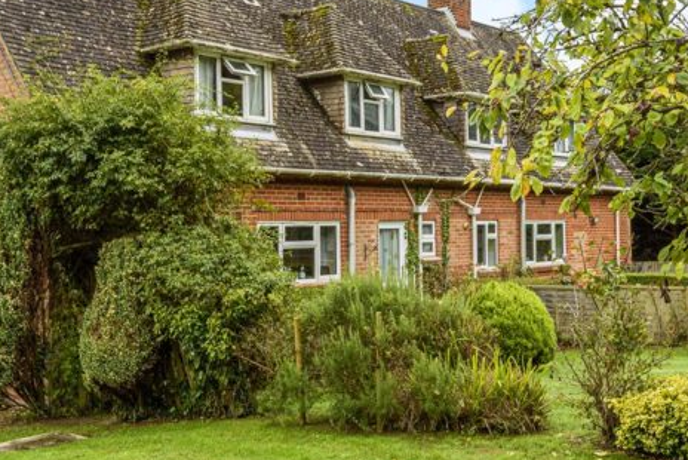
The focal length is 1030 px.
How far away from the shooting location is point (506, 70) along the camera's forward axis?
677 centimetres

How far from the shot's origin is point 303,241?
2040 cm

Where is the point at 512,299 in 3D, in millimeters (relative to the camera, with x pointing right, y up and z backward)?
(2428, -988, -15175)

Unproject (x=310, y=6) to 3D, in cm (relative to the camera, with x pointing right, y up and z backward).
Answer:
(-84, 556, -2544)

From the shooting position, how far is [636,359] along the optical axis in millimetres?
10322

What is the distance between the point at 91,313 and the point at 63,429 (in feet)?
4.81

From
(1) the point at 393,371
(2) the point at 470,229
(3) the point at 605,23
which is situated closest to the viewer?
(3) the point at 605,23

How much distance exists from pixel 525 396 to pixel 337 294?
2.67 m

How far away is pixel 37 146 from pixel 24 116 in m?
0.55

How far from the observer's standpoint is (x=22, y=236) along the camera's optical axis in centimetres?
1366

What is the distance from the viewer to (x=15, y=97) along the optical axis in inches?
629

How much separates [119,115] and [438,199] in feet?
38.4

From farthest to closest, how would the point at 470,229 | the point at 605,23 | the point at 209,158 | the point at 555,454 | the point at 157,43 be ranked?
the point at 470,229 > the point at 157,43 > the point at 209,158 > the point at 555,454 > the point at 605,23

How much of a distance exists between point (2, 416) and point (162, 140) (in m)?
4.37

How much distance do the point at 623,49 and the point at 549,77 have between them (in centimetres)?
61

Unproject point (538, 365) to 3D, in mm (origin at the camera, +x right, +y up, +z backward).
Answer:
(2810, -1952, -15227)

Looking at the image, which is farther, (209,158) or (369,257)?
(369,257)

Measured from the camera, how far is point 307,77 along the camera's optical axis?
22.0 metres

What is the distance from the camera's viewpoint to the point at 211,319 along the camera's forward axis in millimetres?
12595

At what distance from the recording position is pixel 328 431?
11624 mm

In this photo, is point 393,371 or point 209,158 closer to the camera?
point 393,371

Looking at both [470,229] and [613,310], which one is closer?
[613,310]

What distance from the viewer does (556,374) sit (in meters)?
14.6
